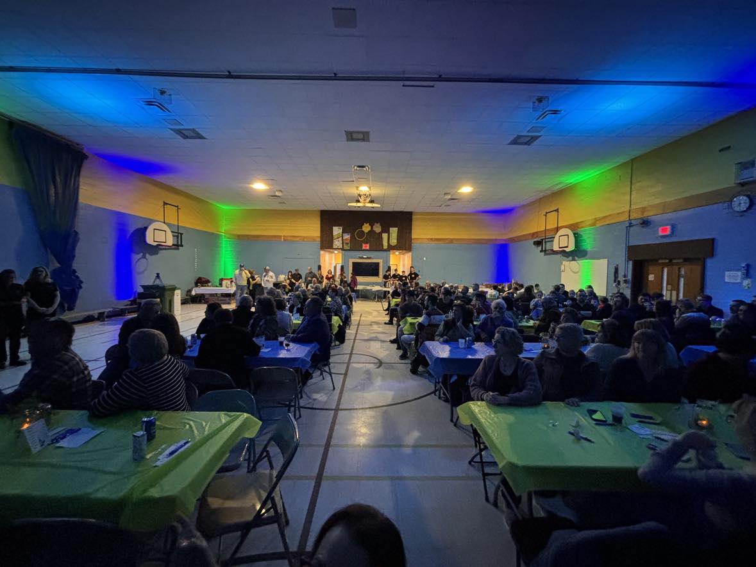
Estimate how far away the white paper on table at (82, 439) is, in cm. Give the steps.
Opposite edges: (55, 446), (102, 430)
Physical size ≈ 25.9 cm
Size in the image = √((102 − 55)² + (446 − 430)²) = 50 px
Focal length ≈ 350 px
Distance from the camera = focal length × physical size / size in the image = 350 × 25.9 / 50 = 181.3 cm
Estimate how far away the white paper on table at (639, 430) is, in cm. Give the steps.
Opposite edges: (629, 424), (652, 437)
Physical size ≈ 15.0 cm
Size in the image = √((652 − 629)² + (437 − 424)²) = 26 px
Distance from the camera = focal length × physical size / size in the image = 350 × 15.0 / 26 = 201.9 cm
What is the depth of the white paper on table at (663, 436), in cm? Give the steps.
Opposite edges: (650, 430), (677, 437)
Physical size ≈ 15.5 cm
Size in the image = √((677 − 650)² + (437 − 430)²) = 28 px
Distance from the camera = focal length × physical size / size in the image = 350 × 15.5 / 28 = 193.8 cm
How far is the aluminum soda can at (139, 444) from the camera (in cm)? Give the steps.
Opposite edges: (139, 430), (139, 461)
Physical size ≈ 14.6 cm
Size in the image = 461 − 430 = 31 px
Distance from the camera = focal length × physical size / size in the image = 350 × 14.6 / 31 = 164.8 cm
